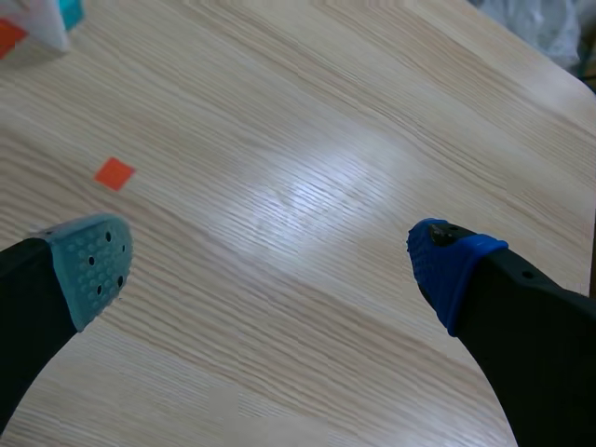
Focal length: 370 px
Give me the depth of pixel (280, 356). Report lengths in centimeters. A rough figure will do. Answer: Its depth is about 25 centimeters.
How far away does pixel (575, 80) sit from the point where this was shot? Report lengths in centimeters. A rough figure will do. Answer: The depth is 46 centimeters.
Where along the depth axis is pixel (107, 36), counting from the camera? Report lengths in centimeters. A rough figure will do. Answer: Close to 28 centimeters.
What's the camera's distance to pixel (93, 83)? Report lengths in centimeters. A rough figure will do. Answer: About 26 centimeters from the camera.
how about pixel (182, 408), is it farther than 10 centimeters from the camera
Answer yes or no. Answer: yes
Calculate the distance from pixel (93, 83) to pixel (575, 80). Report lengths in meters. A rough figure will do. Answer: Approximately 0.55 meters.
